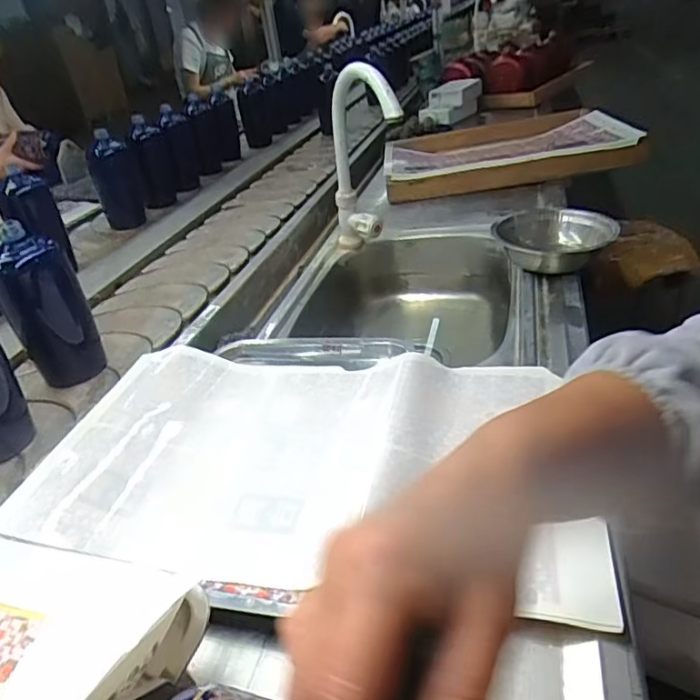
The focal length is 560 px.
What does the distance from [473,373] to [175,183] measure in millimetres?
1044

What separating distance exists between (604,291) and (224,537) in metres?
1.081

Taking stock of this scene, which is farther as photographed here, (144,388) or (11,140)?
(11,140)

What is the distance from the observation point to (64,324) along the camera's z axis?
66.4 centimetres

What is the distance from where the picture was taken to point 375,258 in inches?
39.87

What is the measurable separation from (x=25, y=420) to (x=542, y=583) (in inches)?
20.64

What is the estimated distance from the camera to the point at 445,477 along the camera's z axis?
0.218 metres

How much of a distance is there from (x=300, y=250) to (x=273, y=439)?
0.607 meters

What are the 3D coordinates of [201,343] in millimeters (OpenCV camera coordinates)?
(-193, -9, 731)

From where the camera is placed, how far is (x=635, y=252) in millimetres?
1305

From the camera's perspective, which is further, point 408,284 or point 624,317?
point 624,317

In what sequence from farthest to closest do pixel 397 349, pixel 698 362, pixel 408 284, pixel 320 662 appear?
pixel 408 284 → pixel 397 349 → pixel 698 362 → pixel 320 662

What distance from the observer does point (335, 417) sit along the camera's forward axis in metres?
0.579

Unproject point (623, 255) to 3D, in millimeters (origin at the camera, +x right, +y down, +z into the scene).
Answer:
(624, -215, 1286)

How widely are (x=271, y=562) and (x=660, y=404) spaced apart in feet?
0.977

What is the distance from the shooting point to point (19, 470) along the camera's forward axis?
552 millimetres

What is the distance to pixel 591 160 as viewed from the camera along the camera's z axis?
3.467 feet

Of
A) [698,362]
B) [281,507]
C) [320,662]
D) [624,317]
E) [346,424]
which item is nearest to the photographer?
[320,662]

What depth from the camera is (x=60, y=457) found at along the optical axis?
53.6cm

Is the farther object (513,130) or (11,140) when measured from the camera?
(11,140)

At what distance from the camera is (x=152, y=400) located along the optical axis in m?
0.609

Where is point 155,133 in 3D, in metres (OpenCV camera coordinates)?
(-0.448, -0.499, 1.296)

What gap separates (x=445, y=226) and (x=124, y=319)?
561 millimetres
